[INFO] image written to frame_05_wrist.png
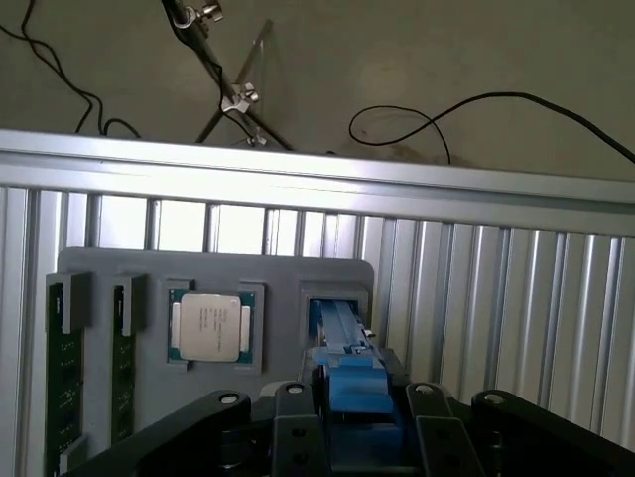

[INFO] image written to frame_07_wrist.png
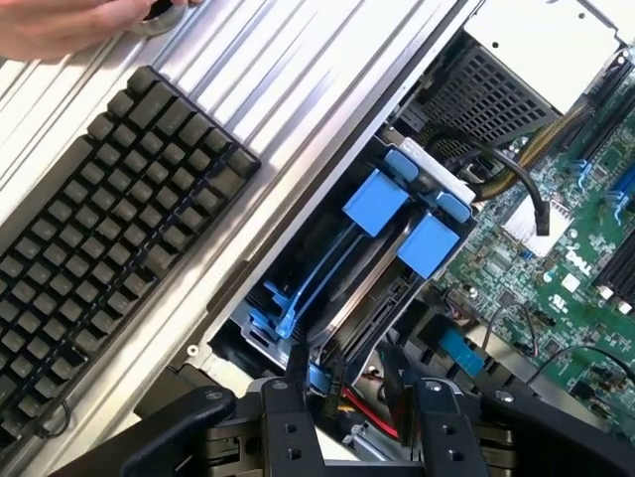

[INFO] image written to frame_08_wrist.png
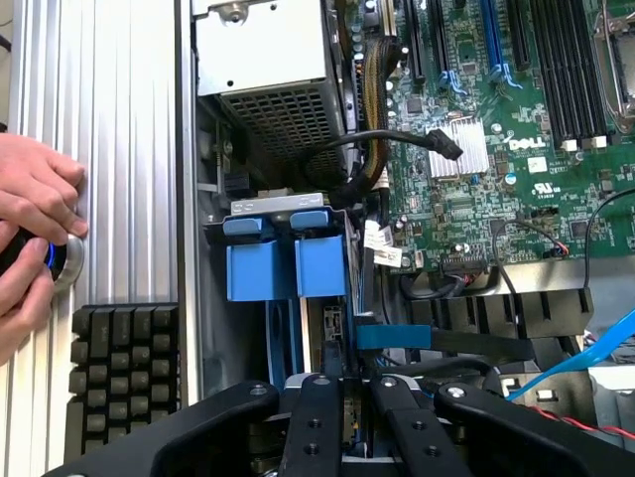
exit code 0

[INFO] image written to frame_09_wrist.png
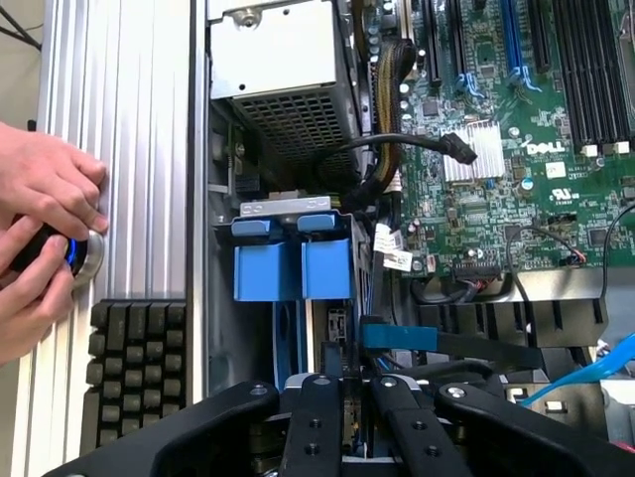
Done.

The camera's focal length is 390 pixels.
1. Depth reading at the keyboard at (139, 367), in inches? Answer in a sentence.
The depth is 12.5 inches.
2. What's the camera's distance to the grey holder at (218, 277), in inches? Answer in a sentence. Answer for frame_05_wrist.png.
It's about 9.9 inches away.
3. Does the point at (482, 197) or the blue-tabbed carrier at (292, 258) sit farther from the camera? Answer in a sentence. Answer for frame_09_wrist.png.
It's the point at (482, 197).
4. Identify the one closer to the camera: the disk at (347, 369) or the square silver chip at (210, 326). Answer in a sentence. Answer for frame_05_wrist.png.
The disk is closest.
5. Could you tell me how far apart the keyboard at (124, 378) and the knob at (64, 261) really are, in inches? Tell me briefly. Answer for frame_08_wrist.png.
About 4.8 inches, straight-line.
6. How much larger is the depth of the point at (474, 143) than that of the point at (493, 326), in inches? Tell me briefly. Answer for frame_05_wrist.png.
32.5 inches more distance.
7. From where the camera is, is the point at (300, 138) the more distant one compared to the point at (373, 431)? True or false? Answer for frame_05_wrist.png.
True.
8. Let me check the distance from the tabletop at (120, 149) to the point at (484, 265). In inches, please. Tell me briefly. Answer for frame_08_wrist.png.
Close to 13.6 inches.
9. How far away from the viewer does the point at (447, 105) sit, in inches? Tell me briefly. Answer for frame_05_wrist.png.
Close to 42.9 inches.
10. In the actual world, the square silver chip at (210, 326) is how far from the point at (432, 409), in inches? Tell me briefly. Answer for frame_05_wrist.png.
Roughly 6.8 inches in a straight line.
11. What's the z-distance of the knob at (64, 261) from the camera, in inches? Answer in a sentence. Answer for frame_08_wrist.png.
It's about 13.6 inches away.
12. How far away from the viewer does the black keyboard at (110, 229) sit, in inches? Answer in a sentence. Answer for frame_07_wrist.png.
The black keyboard at (110, 229) sits about 11.8 inches away.
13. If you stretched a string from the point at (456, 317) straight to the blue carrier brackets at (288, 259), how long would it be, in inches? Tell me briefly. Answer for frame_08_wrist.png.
Roughly 4.1 inches.
